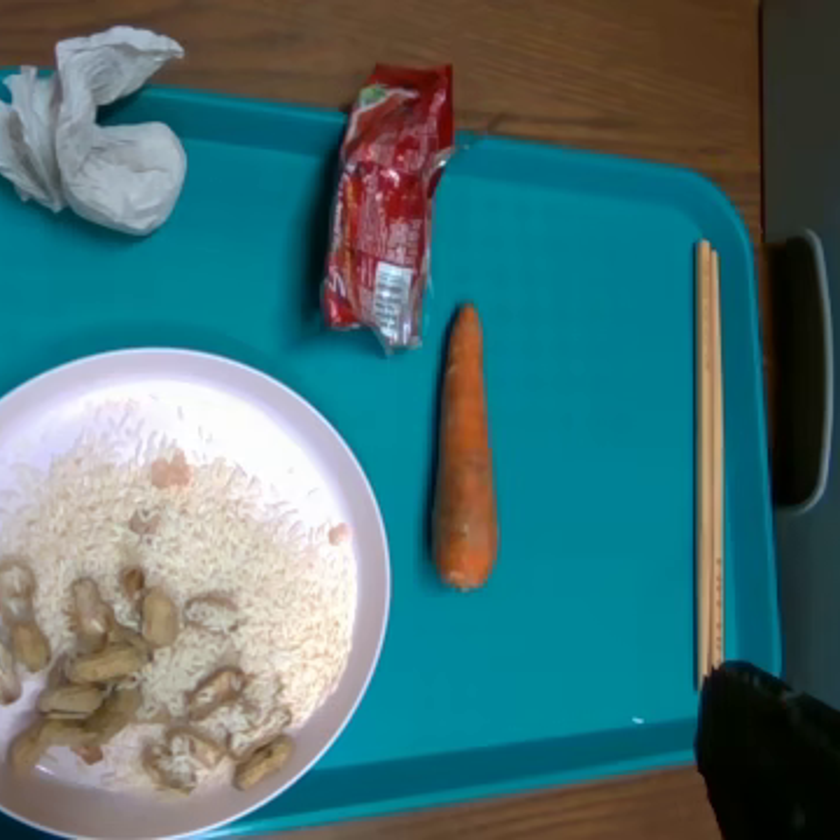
The white plate at column 232, row 416 and the red crinkled snack wrapper: which one is closer to the gripper's fingertips?
Options: the red crinkled snack wrapper | the white plate
the white plate

Please indicate whether the tray at column 533, row 691 is to the right or left of the gripper jaws in the image.
Options: right | left
right

can you tell me if the tray at column 533, row 691 is down or up from the red crinkled snack wrapper in the picture?
Options: down | up
down

